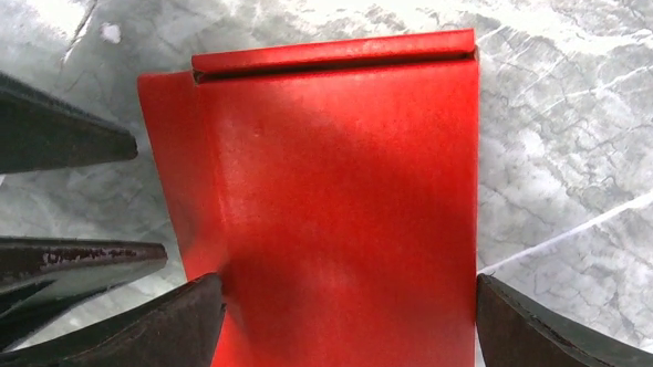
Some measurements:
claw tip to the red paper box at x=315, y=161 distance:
0.044 meters.
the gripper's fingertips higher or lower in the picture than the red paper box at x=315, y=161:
Lower.
